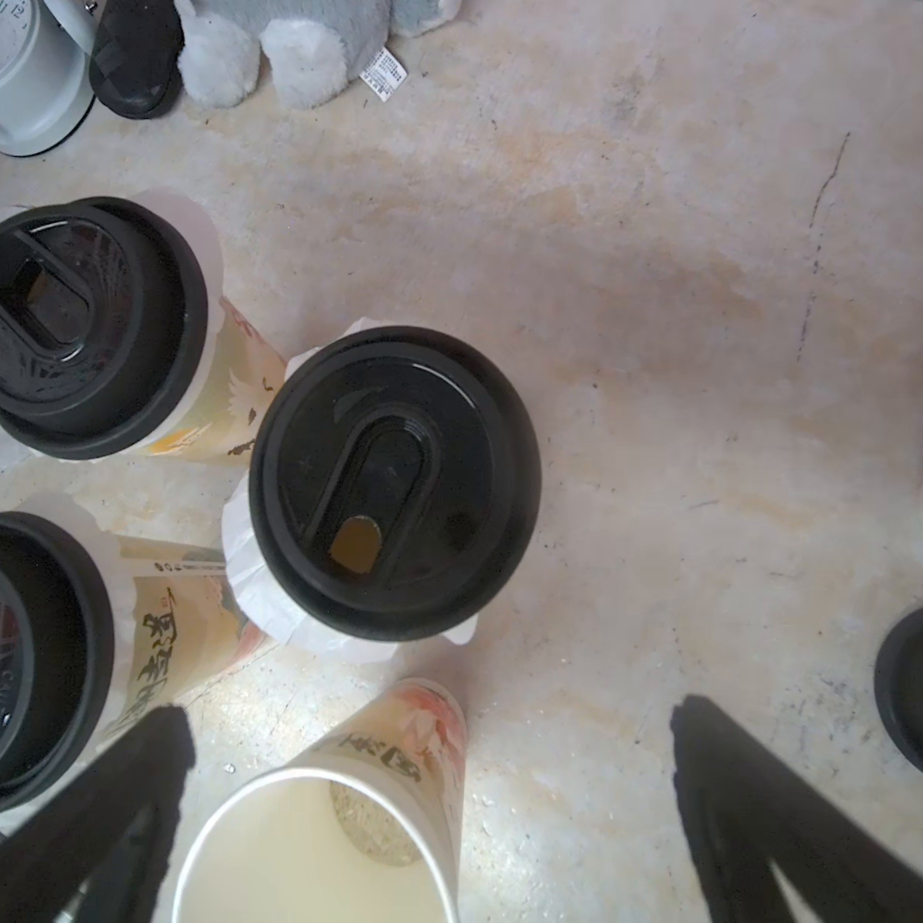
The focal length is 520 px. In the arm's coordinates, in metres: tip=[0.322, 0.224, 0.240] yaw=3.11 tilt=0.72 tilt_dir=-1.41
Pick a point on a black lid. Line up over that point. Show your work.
Black lid: at (396, 469)
Spot straight below the gripper: (486, 637)
Gap right in the picture ≈ -0.016 m
Gap up in the picture ≈ 0.058 m
Picture right, in the arm's axes = (cos(yaw), sin(yaw)) = (cos(3.11), sin(3.11)) = (-1.000, 0.032)
Picture up, in the arm's axes = (-sin(yaw), cos(yaw)) = (-0.032, -1.000)
Move = gap right × picture right + gap up × picture up = -0.016 × (-1.000, 0.032) + 0.058 × (-0.032, -1.000) = (0.014, -0.059) m
New position = tip + move = (0.322, 0.224) + (0.014, -0.059) = (0.336, 0.165) m
Length of the move = √(0.014² + (-0.059)²) = 0.061 m
Lined up already (within 0.02 m)? 0.061 ≥ 0.02, so no
